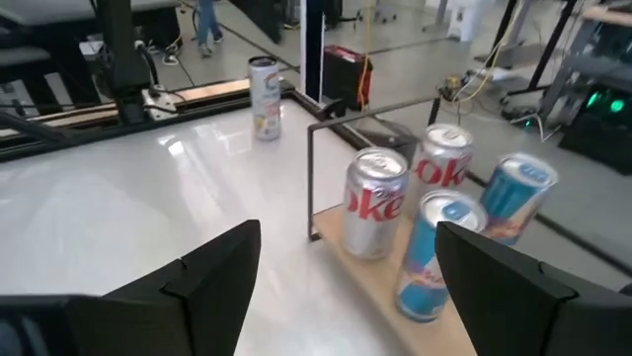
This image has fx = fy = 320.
**how long the round metal can near (x=262, y=64) is (millimeters)? Roughly is fine.**
~165 mm

**would the round metal can near (x=262, y=64) be more than 42 mm across
Yes or no?**
Yes

**Which of these two is further from the camera: the blue can near (x=523, y=179), the round metal can near (x=262, y=64)?**
The round metal can

